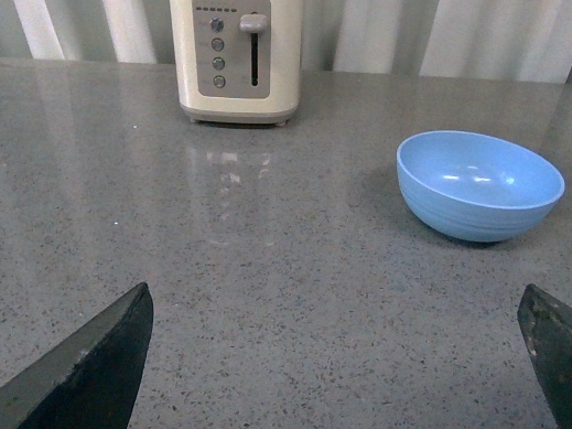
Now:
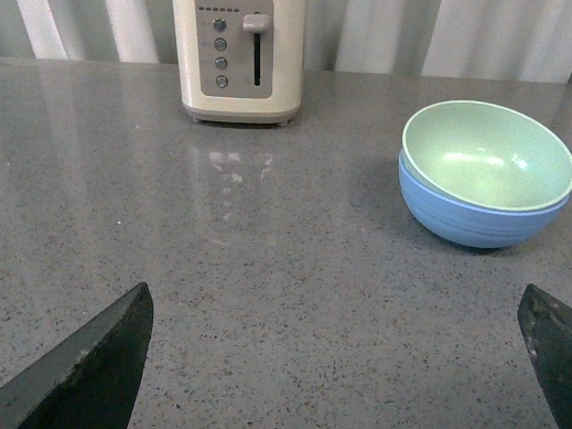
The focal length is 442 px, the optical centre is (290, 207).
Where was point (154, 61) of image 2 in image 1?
[152, 61]
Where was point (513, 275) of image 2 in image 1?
[510, 275]
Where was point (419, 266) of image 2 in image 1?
[416, 266]
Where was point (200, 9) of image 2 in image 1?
[197, 9]
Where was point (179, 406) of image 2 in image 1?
[175, 408]
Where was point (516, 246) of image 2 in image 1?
[514, 242]
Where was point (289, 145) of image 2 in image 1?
[287, 145]
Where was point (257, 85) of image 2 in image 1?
[254, 85]
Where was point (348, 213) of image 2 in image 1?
[346, 213]
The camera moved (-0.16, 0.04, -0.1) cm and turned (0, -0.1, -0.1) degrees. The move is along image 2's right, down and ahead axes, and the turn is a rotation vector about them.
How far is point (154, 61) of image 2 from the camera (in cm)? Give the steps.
Match in image 1: (152, 61)
Lens distortion: small
Corrected for the turn = (152, 61) rotated by (0, 0.1, 0.1) degrees = (153, 61)
Disparity in x = 153 - 154 = -1 px, too small to triangulate
Estimated depth ≈ 76.3 cm
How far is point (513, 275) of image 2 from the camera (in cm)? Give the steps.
Match in image 1: (510, 275)
Lens distortion: small
Corrected for the turn = (510, 275) rotated by (0, 0.1, 0.1) degrees = (511, 275)
Disparity in x = 511 - 513 = -2 px, too small to triangulate
Estimated depth ≈ 33.9 cm
